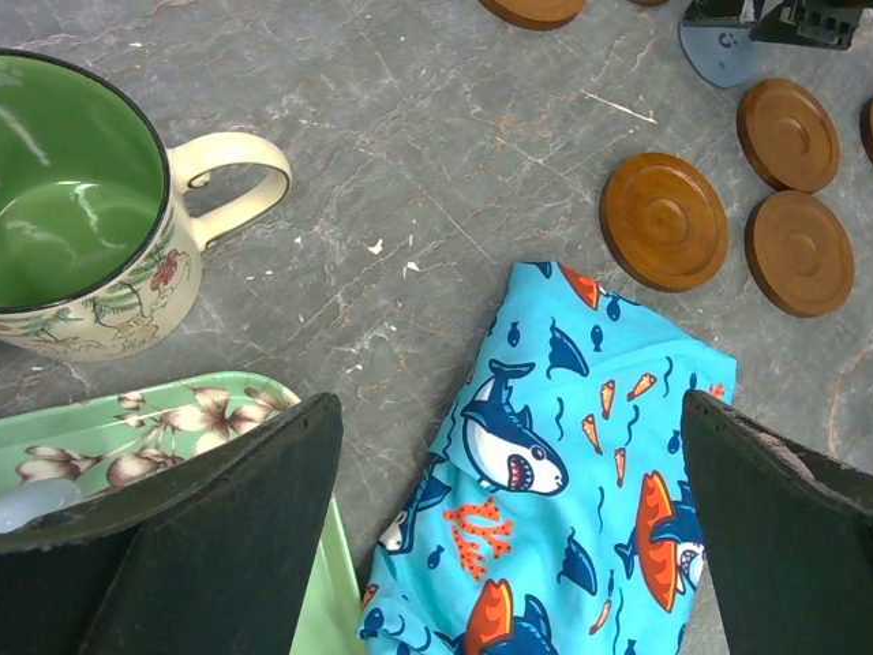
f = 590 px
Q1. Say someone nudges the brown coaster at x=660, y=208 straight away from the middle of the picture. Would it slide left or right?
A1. right

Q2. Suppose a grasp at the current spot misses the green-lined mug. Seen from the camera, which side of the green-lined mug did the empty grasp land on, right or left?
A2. right

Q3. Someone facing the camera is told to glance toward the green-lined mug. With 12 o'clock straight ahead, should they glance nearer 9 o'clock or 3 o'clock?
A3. 3 o'clock

